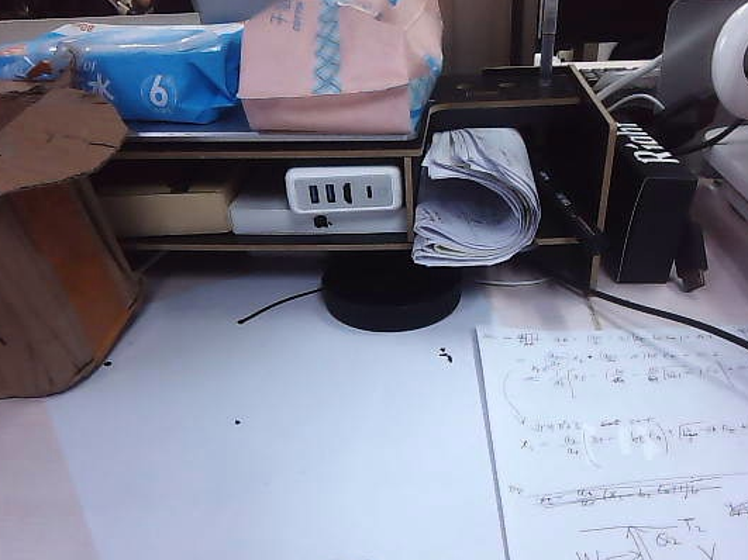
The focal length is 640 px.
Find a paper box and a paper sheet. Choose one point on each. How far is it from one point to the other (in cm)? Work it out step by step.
Paper box: pixel (45, 286), depth ≈ 34.5 cm
Paper sheet: pixel (681, 522), depth ≈ 28.4 cm
Offset across the image ≈ 33.3 cm
Depth offset = 34.5 − 28.4 = 6.1 cm
Total distance = √(offset across the image² + depth offset²) = √(33.3² + 6.1²) = 33.9 cm
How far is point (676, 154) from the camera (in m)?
0.601
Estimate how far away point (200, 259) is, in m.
0.527
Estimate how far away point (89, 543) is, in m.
0.283
